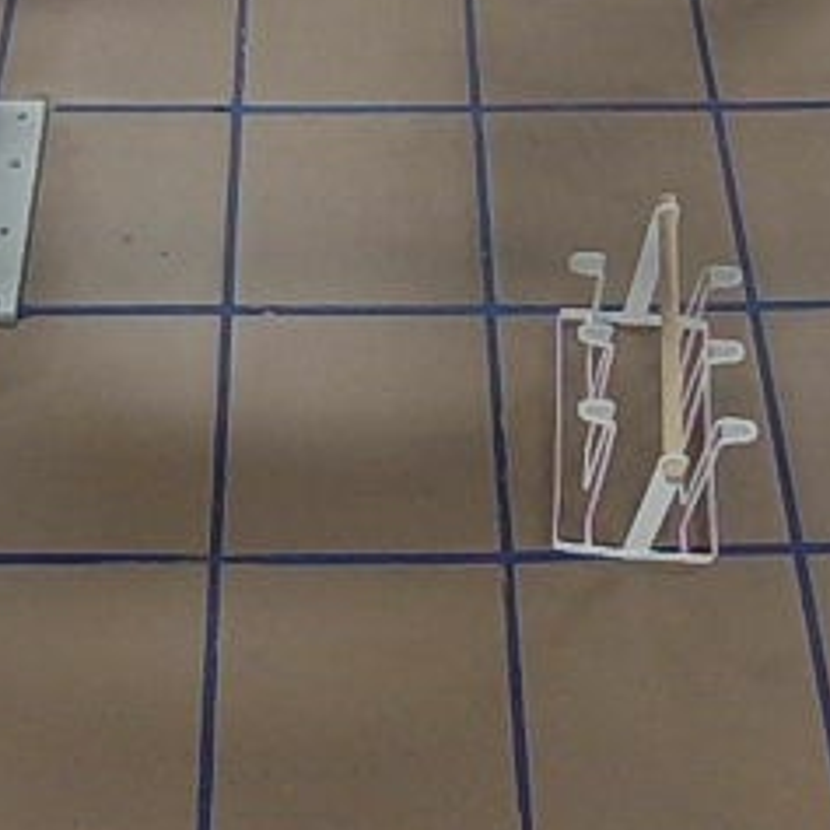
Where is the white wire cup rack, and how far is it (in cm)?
(628, 450), 110.3 cm
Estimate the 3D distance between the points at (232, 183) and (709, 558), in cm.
56.5
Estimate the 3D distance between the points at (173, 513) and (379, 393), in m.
0.21
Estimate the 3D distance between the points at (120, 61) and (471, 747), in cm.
77.3
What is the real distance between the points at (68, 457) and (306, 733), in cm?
31.6
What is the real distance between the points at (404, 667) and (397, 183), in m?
0.48
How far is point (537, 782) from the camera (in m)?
0.97
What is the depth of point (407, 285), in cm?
119.6
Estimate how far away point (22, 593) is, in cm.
105.1
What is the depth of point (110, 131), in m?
1.29
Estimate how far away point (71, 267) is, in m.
1.21
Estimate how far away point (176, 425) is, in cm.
112.3
